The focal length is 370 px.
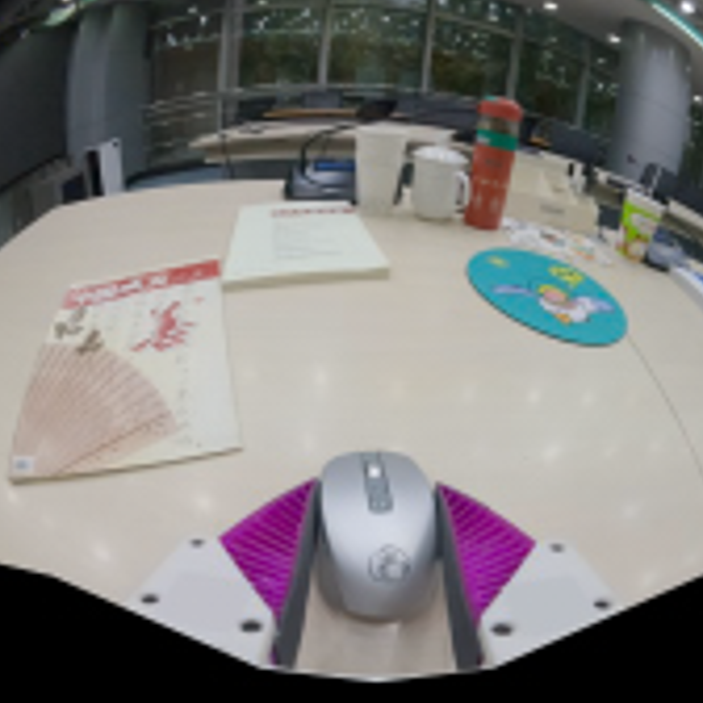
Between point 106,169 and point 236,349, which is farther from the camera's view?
point 106,169

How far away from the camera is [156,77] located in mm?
3520

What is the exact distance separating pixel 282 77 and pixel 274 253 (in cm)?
512.6

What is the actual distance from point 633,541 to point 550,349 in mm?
203

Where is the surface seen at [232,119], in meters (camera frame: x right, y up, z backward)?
(-1.729, 3.224, -4.160)

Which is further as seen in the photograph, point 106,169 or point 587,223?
point 106,169

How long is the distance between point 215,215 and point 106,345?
1.126 ft

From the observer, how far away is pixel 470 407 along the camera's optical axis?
0.257 meters

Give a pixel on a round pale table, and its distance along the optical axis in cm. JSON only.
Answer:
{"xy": [412, 366], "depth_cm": 29.0}

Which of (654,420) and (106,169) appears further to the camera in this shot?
(106,169)

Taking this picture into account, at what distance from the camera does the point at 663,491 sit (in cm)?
18.5

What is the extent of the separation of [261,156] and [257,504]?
1.763 m

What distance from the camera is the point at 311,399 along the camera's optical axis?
25.9cm

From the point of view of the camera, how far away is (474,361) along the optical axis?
0.298 m

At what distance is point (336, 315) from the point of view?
0.341m

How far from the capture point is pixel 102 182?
3.006 m

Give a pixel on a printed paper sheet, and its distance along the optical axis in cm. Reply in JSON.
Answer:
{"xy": [127, 366], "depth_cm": 27.1}

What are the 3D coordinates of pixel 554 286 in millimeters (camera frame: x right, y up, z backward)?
(256, 83, -409)

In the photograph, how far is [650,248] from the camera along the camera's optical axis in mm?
538

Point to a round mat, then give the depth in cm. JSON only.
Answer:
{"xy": [546, 295], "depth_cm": 39.1}

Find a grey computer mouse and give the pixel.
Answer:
(374, 529)
